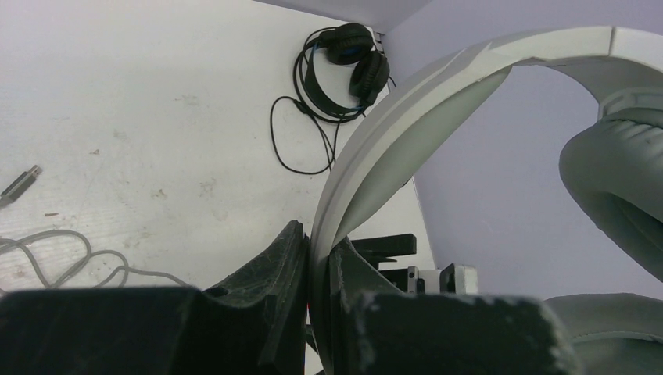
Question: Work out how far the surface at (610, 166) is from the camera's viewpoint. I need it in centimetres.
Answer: around 12.8 centimetres

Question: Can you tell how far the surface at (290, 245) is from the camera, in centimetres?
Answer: around 11.0 centimetres

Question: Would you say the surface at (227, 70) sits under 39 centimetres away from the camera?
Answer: no

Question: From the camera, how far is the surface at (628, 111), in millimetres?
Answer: around 121 millimetres

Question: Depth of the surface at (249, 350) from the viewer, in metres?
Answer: around 0.053 metres

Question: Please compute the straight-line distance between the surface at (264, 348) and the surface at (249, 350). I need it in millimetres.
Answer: around 5 millimetres

